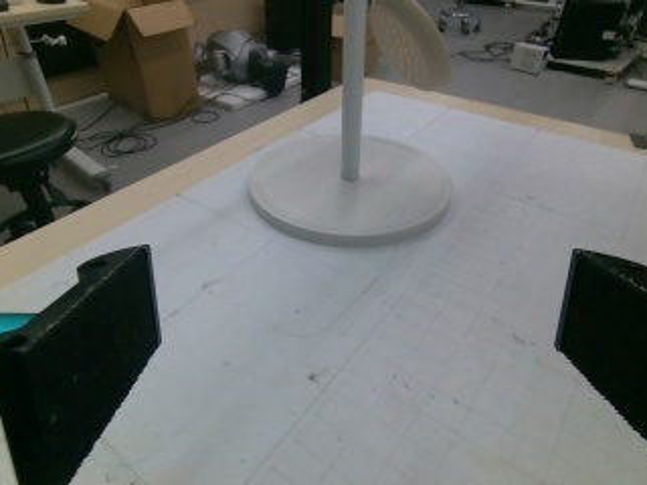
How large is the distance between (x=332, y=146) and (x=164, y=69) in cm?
176.7

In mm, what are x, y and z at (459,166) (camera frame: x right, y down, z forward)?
(156, -87, 505)

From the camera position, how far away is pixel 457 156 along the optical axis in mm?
526

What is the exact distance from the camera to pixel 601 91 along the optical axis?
98.30 inches

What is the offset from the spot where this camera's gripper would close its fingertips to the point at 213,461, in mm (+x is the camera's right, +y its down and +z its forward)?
(-67, 113, 122)

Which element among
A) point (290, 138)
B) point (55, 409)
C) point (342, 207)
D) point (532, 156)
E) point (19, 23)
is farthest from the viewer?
point (19, 23)

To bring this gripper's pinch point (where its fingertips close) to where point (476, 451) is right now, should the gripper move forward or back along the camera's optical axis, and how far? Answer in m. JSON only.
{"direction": "forward", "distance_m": 0.131}

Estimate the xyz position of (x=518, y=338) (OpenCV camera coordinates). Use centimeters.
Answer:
(13.5, 6.7, 30.8)

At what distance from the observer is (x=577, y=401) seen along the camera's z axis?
269 mm

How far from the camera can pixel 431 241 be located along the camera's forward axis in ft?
1.293

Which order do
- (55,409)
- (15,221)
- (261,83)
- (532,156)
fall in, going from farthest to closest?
(261,83), (15,221), (532,156), (55,409)

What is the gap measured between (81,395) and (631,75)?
3.471 m

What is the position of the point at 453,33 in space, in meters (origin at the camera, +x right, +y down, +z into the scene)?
(1.041, -1.676, 3.506)

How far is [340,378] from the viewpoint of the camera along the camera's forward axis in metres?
0.279

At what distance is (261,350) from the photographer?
0.296 meters

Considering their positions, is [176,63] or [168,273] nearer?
[168,273]

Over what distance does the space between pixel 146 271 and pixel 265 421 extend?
7.82 inches

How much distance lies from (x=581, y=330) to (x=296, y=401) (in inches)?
8.41

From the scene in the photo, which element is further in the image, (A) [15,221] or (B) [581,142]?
(A) [15,221]

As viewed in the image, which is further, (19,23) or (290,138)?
(19,23)

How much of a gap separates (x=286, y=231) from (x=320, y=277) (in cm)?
6.8

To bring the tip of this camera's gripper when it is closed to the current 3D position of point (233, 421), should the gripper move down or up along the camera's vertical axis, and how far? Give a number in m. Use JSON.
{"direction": "down", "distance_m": 0.099}

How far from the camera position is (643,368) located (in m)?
0.067

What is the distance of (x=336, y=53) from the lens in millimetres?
2447

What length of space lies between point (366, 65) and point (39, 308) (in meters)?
2.536

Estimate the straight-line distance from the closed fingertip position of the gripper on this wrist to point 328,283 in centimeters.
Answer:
23.7

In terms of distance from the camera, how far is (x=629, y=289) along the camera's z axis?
67 mm
